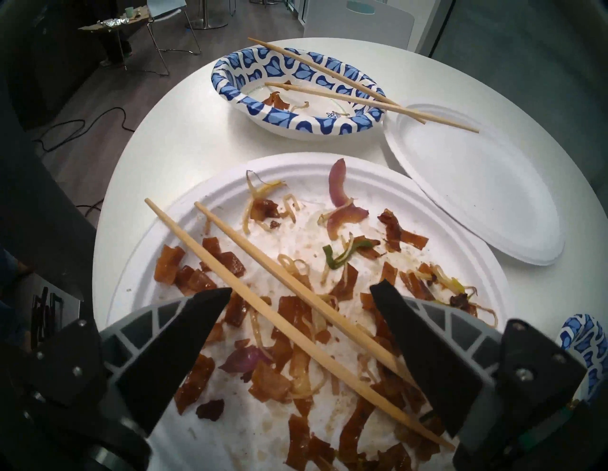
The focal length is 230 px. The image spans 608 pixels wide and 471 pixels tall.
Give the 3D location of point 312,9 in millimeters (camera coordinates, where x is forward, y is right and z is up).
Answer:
(718, 41, 802)

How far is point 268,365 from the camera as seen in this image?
119mm

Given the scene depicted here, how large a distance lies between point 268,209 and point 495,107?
1.834ft

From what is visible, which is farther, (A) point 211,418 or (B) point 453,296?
(B) point 453,296

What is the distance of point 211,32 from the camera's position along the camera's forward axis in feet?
7.927

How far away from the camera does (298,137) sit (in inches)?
7.90

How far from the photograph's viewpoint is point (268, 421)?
0.346ft

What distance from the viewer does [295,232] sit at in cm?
17.0

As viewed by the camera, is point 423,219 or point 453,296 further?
point 423,219

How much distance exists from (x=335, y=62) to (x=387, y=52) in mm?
313

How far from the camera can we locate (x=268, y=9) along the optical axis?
338.7 centimetres

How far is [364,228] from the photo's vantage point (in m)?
0.182

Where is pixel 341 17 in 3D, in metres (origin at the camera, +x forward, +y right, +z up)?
(0.769, 0.155, 0.820)

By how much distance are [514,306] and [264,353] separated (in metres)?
0.177

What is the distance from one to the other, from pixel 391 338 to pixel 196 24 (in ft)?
13.088

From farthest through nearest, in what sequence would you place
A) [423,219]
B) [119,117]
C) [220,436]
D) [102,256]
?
[119,117]
[423,219]
[102,256]
[220,436]

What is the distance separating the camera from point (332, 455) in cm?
9.9

